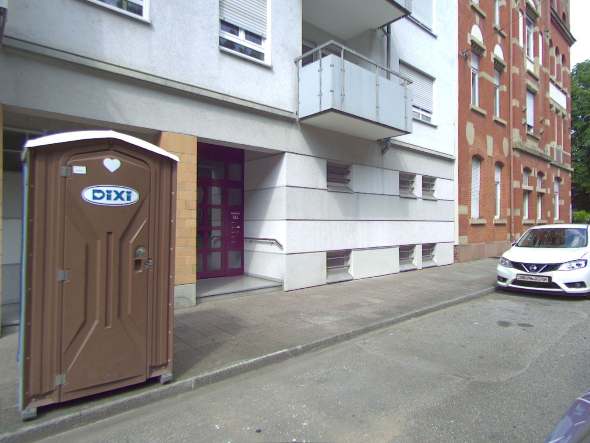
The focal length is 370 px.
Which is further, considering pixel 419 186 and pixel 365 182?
pixel 419 186

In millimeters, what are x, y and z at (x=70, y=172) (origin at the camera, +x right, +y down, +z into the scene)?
(-1795, -377, 2935)

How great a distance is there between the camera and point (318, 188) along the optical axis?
8.19m

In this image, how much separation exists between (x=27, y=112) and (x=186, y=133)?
217cm

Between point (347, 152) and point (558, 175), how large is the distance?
63.0 feet

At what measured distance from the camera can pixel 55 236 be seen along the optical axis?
2.85 m

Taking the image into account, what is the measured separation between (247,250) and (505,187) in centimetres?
1261

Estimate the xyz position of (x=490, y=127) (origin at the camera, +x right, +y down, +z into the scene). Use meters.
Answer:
(7.77, -3.58, 14.51)

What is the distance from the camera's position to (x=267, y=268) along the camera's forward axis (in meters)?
8.08

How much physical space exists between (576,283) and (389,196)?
4483 mm

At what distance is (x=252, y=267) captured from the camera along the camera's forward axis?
28.0 ft

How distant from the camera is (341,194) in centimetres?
874

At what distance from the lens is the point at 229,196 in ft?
30.8

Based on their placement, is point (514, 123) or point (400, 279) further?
point (514, 123)

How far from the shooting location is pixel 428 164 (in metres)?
11.4

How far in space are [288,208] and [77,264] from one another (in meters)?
4.99

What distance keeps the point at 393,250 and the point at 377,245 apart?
30.9 inches

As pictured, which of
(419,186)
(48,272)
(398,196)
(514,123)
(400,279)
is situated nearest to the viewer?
(48,272)

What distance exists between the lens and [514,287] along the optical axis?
7.95 m

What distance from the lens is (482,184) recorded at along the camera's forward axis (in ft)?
47.1

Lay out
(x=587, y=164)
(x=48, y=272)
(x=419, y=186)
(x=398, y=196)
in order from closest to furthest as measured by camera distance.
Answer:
(x=48, y=272) → (x=398, y=196) → (x=419, y=186) → (x=587, y=164)

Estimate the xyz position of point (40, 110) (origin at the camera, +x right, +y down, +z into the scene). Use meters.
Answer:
(-3.40, -1.42, 4.88)

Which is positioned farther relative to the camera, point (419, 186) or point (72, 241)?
point (419, 186)
